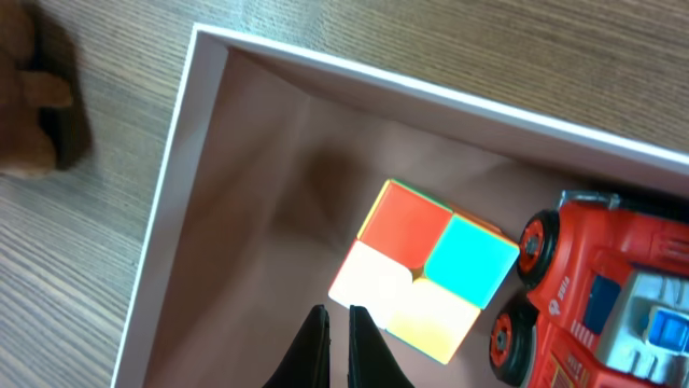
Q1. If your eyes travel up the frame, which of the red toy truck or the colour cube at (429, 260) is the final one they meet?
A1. The colour cube

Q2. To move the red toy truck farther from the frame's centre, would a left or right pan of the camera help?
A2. Left

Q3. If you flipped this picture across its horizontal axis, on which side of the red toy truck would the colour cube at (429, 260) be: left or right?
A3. Left

